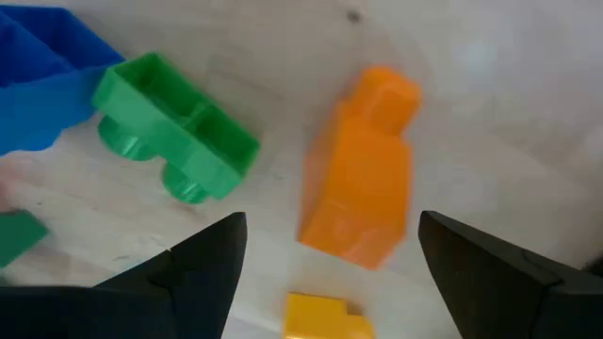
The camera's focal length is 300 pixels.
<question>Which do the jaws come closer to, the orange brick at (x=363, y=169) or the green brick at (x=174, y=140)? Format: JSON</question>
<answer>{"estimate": "orange brick"}</answer>
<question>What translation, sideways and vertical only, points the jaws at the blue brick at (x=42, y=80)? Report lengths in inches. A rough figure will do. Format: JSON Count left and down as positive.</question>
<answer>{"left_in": 4, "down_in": -2}</answer>
